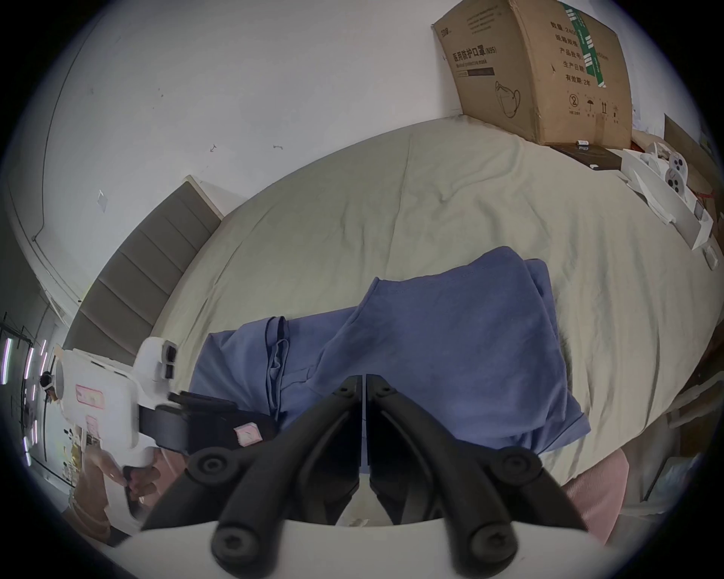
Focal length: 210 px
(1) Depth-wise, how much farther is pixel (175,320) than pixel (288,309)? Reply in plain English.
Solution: About 0.200 m.
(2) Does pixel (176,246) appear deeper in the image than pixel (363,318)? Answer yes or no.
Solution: yes
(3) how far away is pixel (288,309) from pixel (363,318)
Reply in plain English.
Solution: Estimated: 0.135 m.
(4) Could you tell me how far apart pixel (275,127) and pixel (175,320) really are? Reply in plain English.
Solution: Best guess: 0.959 m.
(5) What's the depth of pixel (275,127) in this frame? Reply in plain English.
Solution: Roughly 0.799 m from the viewpoint.
